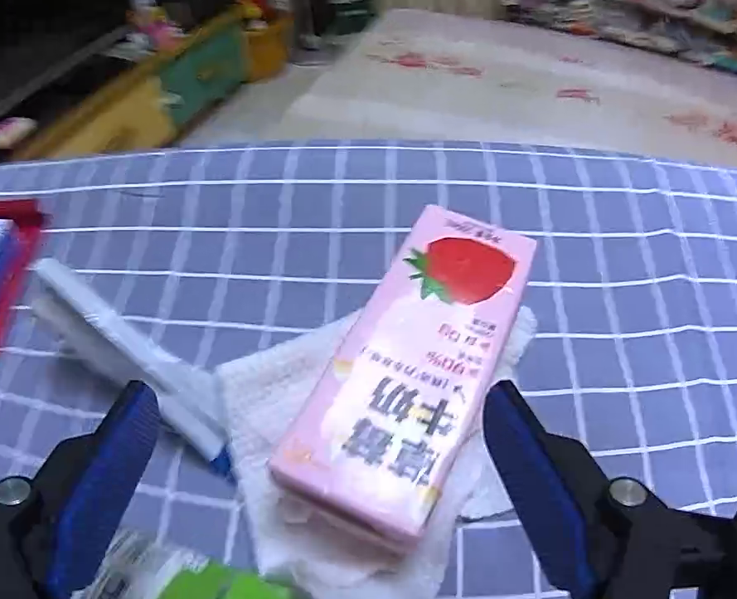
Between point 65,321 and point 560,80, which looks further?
point 560,80

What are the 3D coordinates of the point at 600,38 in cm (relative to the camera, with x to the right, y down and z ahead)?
(103.7, -109.4, 183.8)

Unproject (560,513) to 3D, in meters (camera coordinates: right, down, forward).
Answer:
(0.033, 0.036, 0.076)

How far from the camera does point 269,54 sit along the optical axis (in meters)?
1.911

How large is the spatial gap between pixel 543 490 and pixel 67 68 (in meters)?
1.764

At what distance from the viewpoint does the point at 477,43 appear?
178.4 centimetres

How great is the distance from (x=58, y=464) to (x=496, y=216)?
22.6 cm

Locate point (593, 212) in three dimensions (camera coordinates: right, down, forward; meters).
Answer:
(0.120, -0.044, 0.249)

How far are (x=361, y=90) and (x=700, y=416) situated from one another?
4.932 feet

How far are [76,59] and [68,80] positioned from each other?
0.412 ft

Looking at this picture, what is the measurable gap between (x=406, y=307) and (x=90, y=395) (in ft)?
0.484

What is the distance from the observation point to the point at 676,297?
8.68 inches

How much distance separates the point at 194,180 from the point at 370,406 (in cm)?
19.1

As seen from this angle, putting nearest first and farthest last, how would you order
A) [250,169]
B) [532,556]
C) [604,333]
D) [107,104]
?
[532,556] < [604,333] < [250,169] < [107,104]

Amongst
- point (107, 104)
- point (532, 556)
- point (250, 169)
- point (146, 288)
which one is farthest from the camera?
point (107, 104)

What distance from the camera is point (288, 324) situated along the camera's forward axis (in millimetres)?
229

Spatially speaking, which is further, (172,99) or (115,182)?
(172,99)

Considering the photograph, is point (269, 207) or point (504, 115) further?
point (504, 115)

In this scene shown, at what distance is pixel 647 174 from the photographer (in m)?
0.259

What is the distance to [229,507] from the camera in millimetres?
174

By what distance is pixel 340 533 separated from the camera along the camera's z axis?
0.531ft

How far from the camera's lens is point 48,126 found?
1098mm

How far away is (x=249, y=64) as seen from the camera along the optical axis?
1.859 metres
